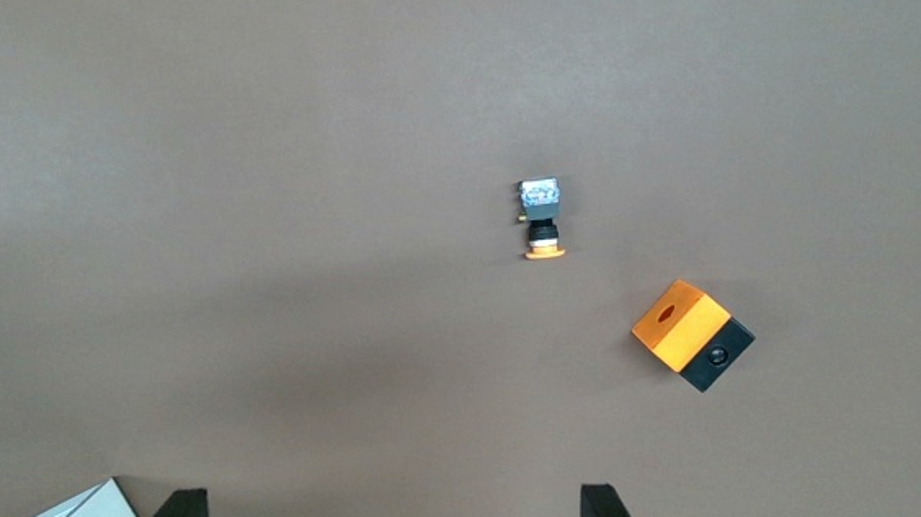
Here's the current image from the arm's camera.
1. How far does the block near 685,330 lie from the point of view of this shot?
Around 574 mm.
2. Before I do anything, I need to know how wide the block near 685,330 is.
Around 92 mm.
